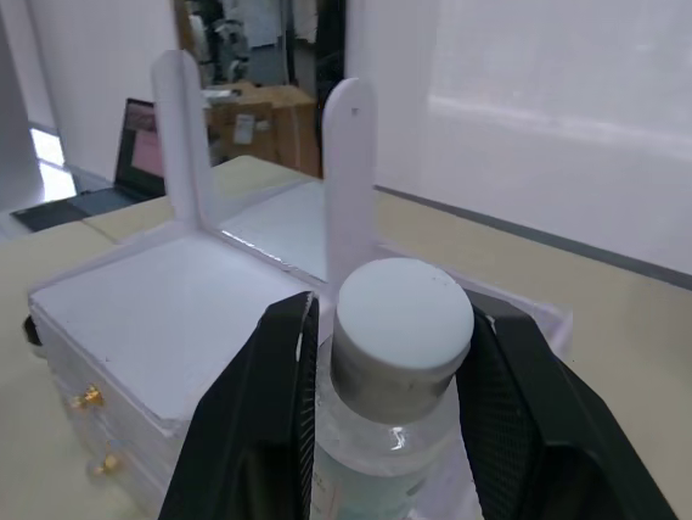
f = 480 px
Seen from the camera, point (82, 372) lies at a depth of 26.7 cm.
Point (515, 330) has a depth from the camera of 7.5 cm.
The distance of point (82, 372) from point (123, 354) is about 3.7 cm.
The difference in camera distance, point (123, 354) minus point (223, 386), is 18.3 cm.
Of point (172, 372) and point (338, 480), the one sitting further away is point (172, 372).
The distance from point (515, 330) to point (76, 354) is 26.4 cm.
